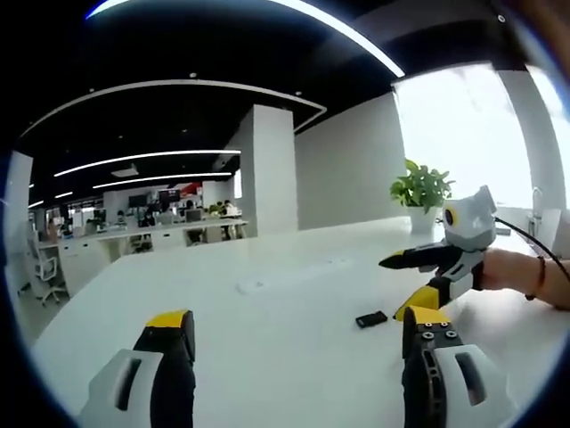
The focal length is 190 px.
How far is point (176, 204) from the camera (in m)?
4.24
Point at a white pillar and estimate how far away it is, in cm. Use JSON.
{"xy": [264, 137], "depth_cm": 269.1}
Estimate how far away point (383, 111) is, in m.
2.10
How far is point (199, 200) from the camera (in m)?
4.47
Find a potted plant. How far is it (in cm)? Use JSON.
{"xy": [422, 191], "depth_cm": 71.3}
